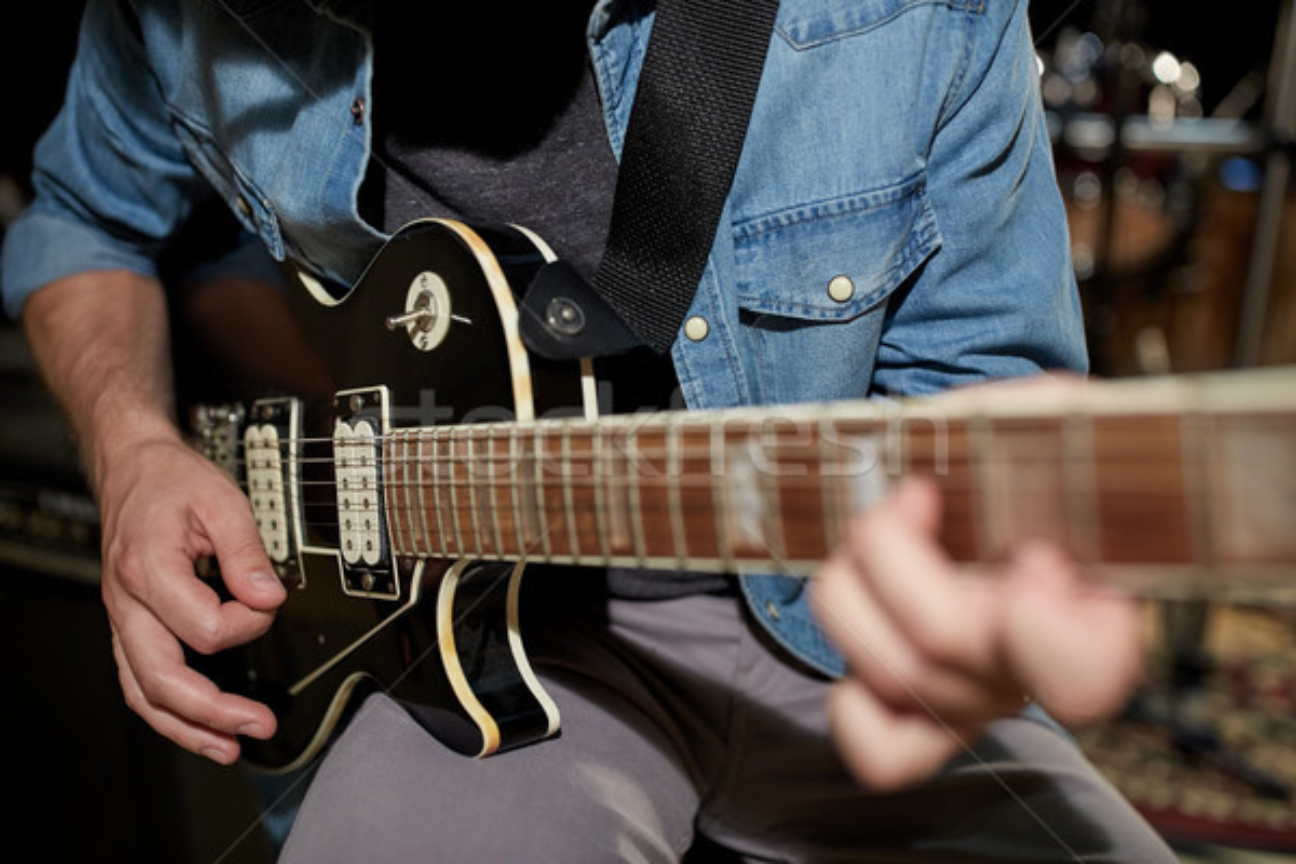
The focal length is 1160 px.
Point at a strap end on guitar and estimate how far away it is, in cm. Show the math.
Pixel: (571, 318)
Edge pixels: (528, 292), (638, 346)
Size in the image = √((638 - 528)² + (346 - 292)²) = 123 px
Actual size ≈ 5.3 cm
Depth = focal length · actual size / size in the image = 1160 · 5.3 / 123 = 50.0 cm
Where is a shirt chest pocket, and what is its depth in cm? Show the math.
Pixel: (826, 288)
Edge pixels: (757, 396), (914, 176)
Size in the image = √((914 - 757)² + (396 - 176)²) = 270 px
Actual size ≈ 12.7 cm
Depth = focal length · actual size / size in the image = 1160 · 12.7 / 270 = 54.6 cm
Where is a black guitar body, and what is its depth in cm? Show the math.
Pixel: (387, 597)
Edge pixels: (305, 761), (443, 225)
Size in the image = √((443 - 305)² + (761 - 225)²) = 553 px
Actual size ≈ 25.7 cm
Depth = focal length · actual size / size in the image = 1160 · 25.7 / 553 = 53.9 cm
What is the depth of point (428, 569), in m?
0.528
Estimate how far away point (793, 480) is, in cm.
38.4
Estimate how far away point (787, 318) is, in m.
0.556
